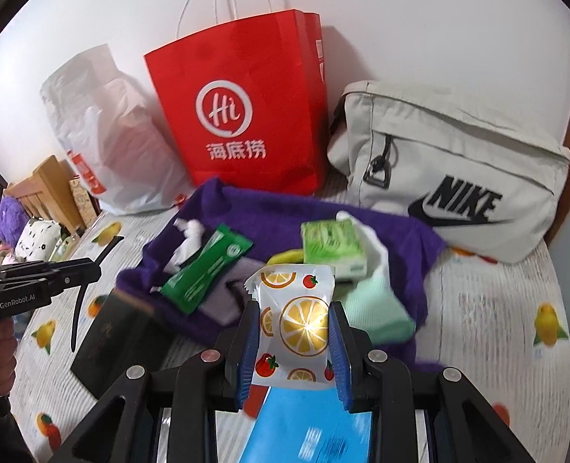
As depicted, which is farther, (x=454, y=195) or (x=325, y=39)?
(x=325, y=39)

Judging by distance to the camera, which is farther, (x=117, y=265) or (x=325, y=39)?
(x=117, y=265)

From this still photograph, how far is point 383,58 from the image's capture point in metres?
0.29

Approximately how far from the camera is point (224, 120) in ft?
1.02

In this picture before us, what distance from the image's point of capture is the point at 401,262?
0.26 m

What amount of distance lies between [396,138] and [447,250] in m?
0.16

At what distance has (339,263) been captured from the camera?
0.660 ft

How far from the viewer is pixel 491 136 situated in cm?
19.9

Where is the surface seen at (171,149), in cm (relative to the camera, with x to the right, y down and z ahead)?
(-20.5, -14.9, 40.4)

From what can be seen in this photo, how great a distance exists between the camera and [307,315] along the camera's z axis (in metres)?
0.11

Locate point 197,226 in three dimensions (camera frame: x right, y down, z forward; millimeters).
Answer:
(-125, -8, 345)

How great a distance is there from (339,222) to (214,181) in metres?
0.21

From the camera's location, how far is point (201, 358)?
71mm

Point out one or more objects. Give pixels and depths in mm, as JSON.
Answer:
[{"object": "fruit-printed white sachet", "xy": [295, 322], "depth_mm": 109}]

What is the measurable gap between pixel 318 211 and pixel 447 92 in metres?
0.25

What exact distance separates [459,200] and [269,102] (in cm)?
25.2

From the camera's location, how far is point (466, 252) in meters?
0.27

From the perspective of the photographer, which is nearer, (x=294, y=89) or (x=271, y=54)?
(x=271, y=54)
